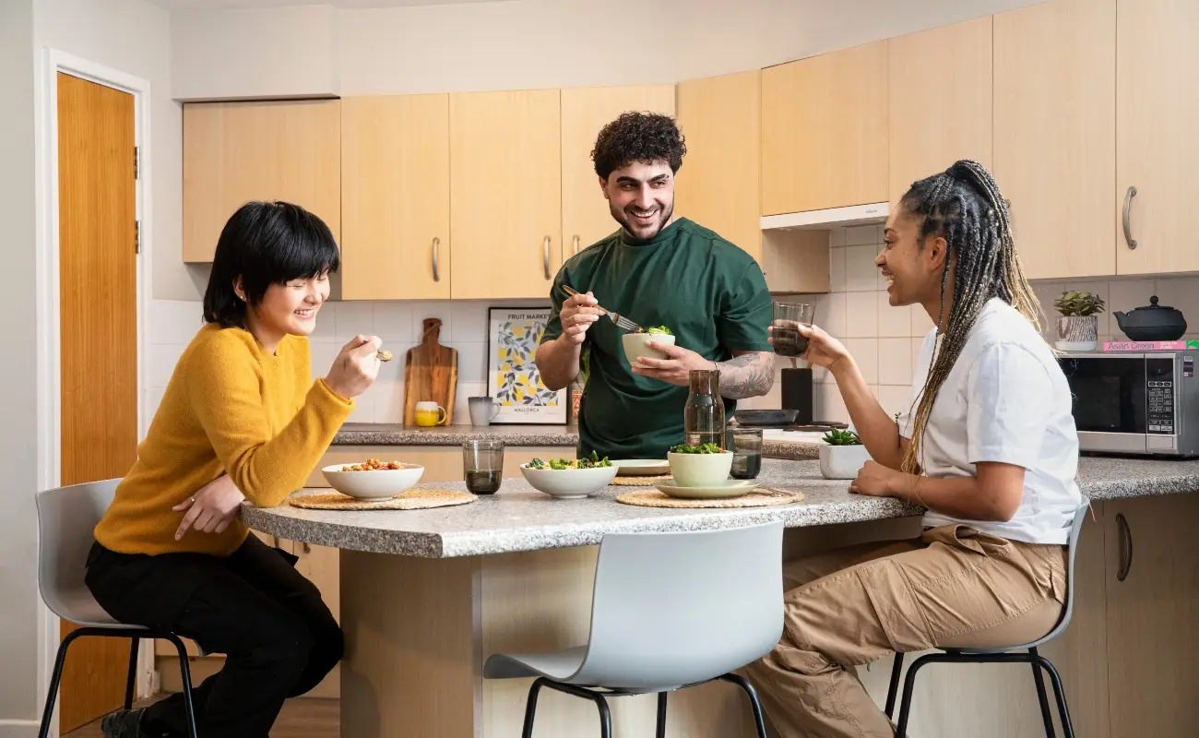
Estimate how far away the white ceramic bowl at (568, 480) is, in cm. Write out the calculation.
Edge pixels: (521, 472), (616, 473)
True size ≈ 16.7 cm
Apparent size = sqrt((616 - 521)^2 + (473 - 472)^2) = 95 px
Focal length ≈ 1140 px
Depth = focal length * true size / apparent size = 1140 * 16.7 / 95 = 200.4 cm
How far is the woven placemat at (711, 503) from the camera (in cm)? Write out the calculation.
Edge pixels: (615, 500), (804, 497)
True size ≈ 32.4 cm
Apparent size = sqrt((804 - 615)^2 + (500 - 497)^2) = 189 px
Depth = focal length * true size / apparent size = 1140 * 32.4 / 189 = 195.4 cm
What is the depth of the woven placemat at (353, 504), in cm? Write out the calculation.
Edge pixels: (288, 503), (477, 497)
True size ≈ 32.6 cm
Apparent size = sqrt((477 - 288)^2 + (503 - 497)^2) = 189 px
Depth = focal length * true size / apparent size = 1140 * 32.6 / 189 = 196.6 cm
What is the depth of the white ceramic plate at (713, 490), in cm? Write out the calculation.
Edge pixels: (656, 488), (756, 486)
True size ≈ 17.5 cm
Apparent size = sqrt((756 - 656)^2 + (488 - 486)^2) = 100 px
Depth = focal length * true size / apparent size = 1140 * 17.5 / 100 = 199.5 cm
